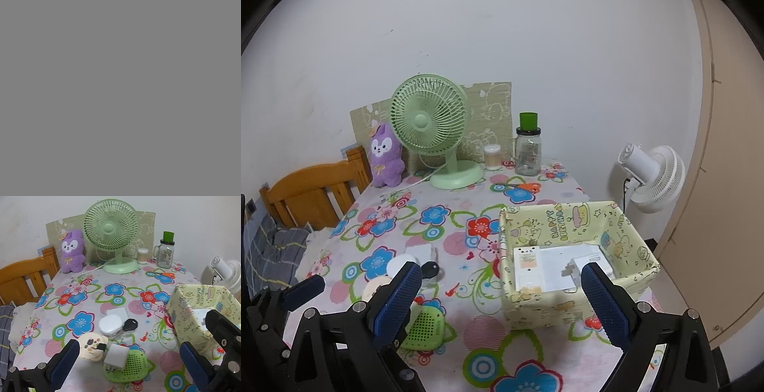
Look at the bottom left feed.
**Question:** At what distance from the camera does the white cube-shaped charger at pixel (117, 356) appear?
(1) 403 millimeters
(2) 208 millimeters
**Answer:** (2)

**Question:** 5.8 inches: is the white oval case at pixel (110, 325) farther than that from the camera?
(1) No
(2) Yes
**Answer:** (2)

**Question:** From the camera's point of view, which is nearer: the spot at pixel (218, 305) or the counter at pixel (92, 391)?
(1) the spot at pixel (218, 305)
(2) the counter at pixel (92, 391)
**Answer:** (2)

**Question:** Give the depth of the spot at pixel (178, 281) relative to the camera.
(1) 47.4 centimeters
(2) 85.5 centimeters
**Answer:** (1)

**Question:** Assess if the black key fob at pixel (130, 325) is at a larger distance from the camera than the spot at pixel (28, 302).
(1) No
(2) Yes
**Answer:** (1)

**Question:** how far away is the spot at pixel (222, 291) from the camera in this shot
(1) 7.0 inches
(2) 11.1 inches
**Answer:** (2)

